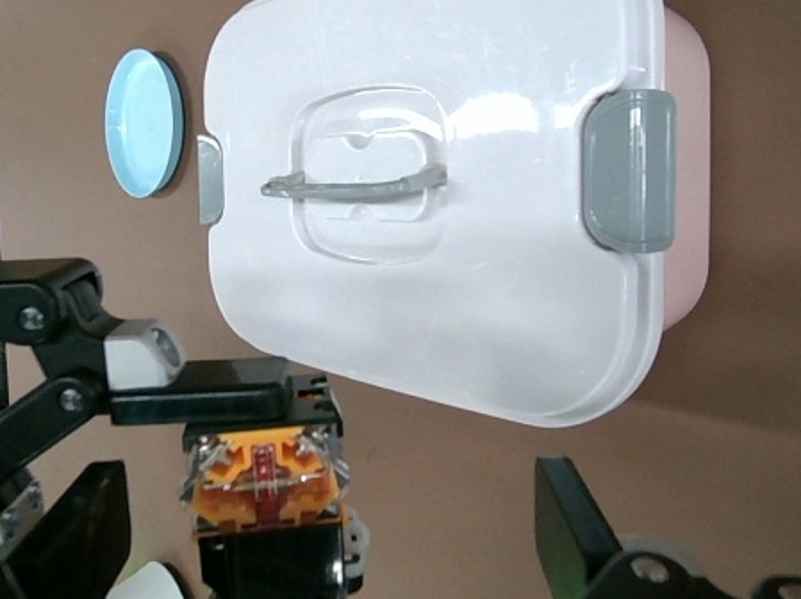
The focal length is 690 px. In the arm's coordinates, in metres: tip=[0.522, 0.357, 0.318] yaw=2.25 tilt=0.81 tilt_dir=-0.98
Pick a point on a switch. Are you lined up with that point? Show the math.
Switch: pixel (266, 476)
Spot straight below the gripper: (331, 471)
Gap right in the picture ~ -0.010 m
Gap up in the picture ~ -0.001 m
Picture right, in the arm's axes = (cos(yaw), sin(yaw)) = (cos(2.25), sin(2.25)) = (-0.628, 0.778)
Picture up, in the arm's axes = (-sin(yaw), cos(yaw)) = (-0.778, -0.628)
Move = gap right * picture right + gap up * picture up = -0.010 * (-0.628, 0.778) + (-0.001) * (-0.778, -0.628) = (0.007, -0.007) m
Target = tip + move = (0.522, 0.357) + (0.007, -0.007) = (0.529, 0.350) m
Length of the move = sqrt(0.007**2 + (-0.007)**2) = 0.010 m
Lined up (within 0.02 m)? 0.010 < 0.02, so yes
